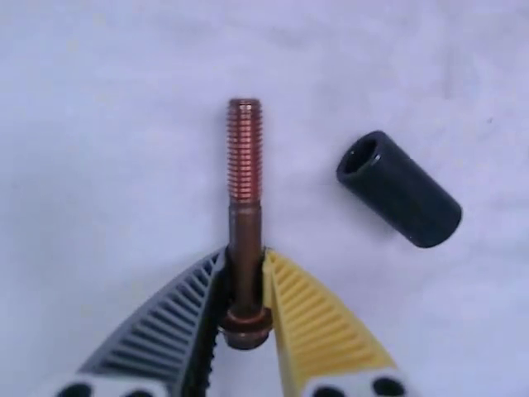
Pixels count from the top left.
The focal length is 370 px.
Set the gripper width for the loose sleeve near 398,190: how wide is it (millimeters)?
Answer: It measures about 19 mm.
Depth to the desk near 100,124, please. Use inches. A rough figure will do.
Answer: Roughly 4 in from the viewpoint.
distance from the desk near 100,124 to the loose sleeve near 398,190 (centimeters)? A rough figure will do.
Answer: Somewhere around 9 cm.
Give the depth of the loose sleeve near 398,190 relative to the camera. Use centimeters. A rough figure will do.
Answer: It's roughly 11 cm from the lens.
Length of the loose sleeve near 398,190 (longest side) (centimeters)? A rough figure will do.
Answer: 4 cm, roughly.
